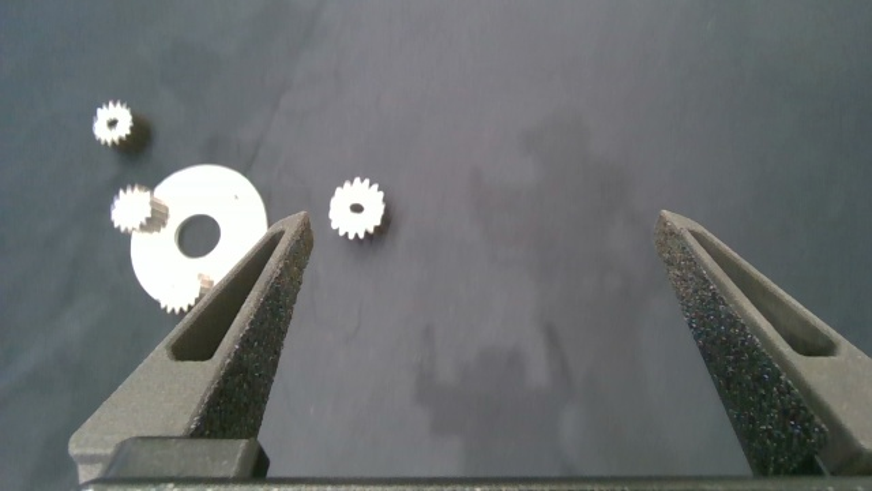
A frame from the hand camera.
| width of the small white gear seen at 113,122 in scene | 4.0 centimetres |
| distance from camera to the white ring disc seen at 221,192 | 43.3 centimetres |
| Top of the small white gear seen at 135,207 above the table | 4.0 centimetres |
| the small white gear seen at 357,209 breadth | 5.0 centimetres |
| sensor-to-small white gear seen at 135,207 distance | 40.7 centimetres |
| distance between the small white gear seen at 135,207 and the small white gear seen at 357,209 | 20.7 centimetres |
